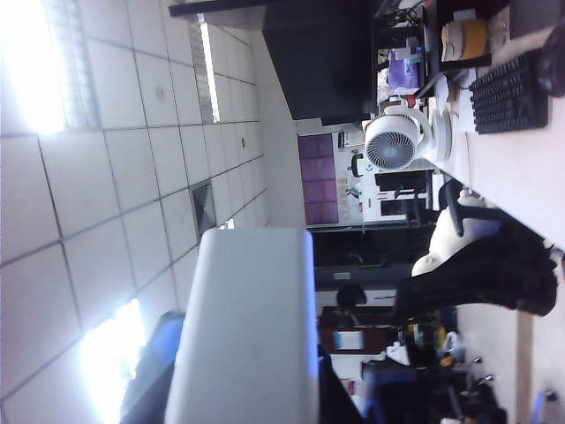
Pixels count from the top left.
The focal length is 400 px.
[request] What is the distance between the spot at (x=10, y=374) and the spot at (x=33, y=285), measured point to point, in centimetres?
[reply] The 3D distance between the spot at (x=10, y=374) and the spot at (x=33, y=285) comes to 47.1 centimetres.
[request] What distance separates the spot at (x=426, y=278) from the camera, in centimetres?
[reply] The depth of the spot at (x=426, y=278) is 189.4 centimetres.
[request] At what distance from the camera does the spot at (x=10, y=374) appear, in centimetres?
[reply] Measured from the camera, the spot at (x=10, y=374) is 208.9 centimetres away.
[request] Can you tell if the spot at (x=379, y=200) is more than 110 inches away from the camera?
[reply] yes
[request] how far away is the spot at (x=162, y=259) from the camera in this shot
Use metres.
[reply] The spot at (x=162, y=259) is at a depth of 3.572 metres.
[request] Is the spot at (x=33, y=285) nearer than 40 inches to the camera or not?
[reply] no
